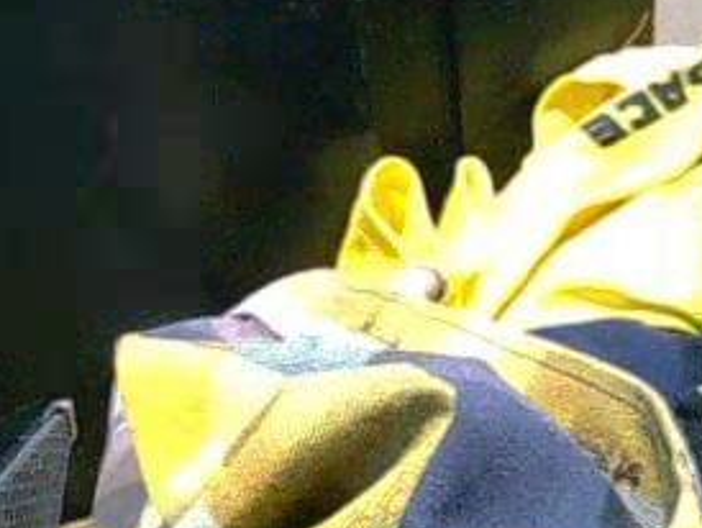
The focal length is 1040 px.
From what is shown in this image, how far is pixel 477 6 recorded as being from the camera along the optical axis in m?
0.392

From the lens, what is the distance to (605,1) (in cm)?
41.2

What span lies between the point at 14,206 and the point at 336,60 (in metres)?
0.123

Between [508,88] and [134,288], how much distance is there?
164mm

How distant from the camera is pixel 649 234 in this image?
0.347 metres

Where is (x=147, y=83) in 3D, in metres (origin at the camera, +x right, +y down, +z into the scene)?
(-0.069, -0.061, 0.348)

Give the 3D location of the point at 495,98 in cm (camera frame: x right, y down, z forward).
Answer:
(5.6, -6.4, 40.8)

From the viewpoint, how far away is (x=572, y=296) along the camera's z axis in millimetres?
349

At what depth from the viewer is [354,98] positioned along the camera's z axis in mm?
375

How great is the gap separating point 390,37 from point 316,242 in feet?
0.259

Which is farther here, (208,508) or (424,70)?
(424,70)

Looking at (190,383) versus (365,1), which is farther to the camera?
(365,1)

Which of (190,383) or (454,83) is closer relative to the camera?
(190,383)

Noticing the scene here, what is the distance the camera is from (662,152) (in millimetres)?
365

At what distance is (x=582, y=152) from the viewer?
0.380m

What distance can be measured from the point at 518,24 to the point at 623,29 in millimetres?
47

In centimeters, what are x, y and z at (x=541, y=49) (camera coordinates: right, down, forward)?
(7.4, -8.3, 40.9)

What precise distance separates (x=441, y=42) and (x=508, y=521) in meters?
0.275

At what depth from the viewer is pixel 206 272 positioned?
0.376 m

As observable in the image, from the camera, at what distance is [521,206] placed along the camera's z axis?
376 millimetres

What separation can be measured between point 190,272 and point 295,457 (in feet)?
0.787
